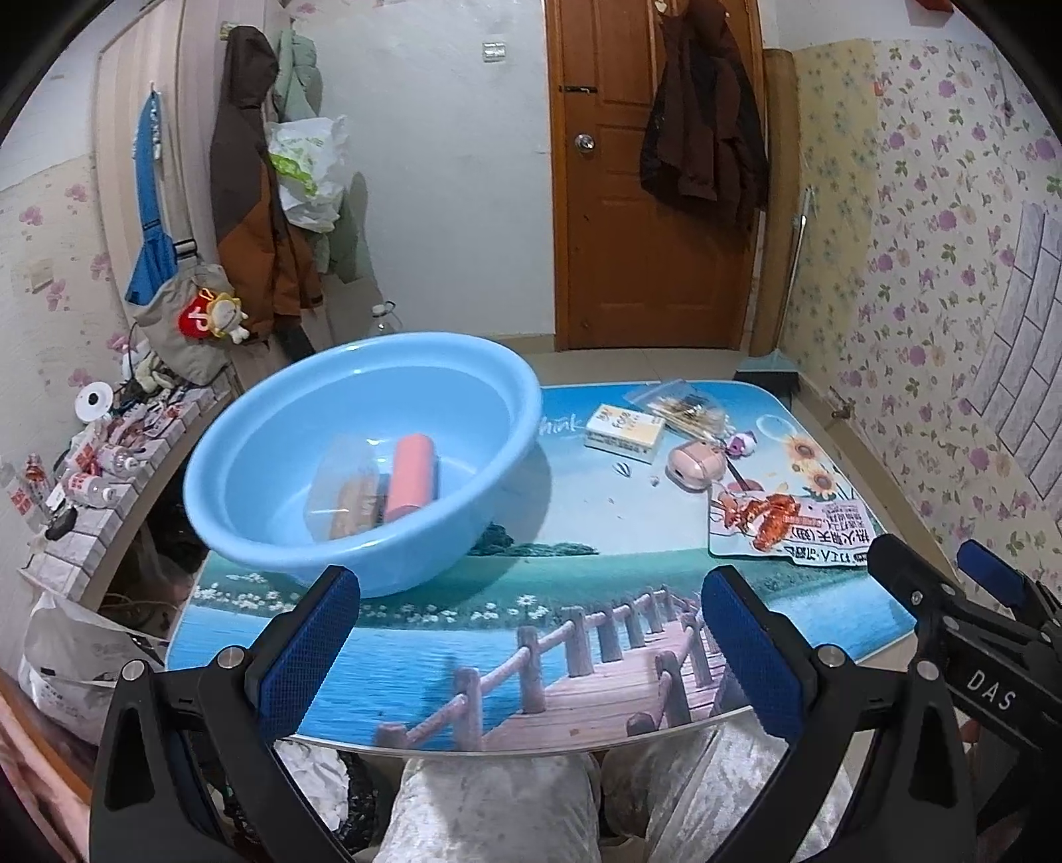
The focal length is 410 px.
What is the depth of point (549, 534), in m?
0.288
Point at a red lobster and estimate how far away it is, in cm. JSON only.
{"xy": [790, 525], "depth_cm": 26.8}
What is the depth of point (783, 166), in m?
1.070
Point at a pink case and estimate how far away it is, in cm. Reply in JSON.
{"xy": [694, 459], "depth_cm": 30.5}
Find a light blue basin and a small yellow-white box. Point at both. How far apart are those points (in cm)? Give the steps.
Light blue basin: at (279, 525), depth ≈ 28.4 cm
Small yellow-white box: at (624, 425), depth ≈ 35.3 cm
Difference in the image plane ≈ 29.8 cm
Depth difference = 35.3 - 28.4 = 6.9 cm
Straight-line distance = √(difference in the image plane² + depth difference²) = √(29.8² + 6.9²) = 30.6 cm
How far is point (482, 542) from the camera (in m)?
0.284
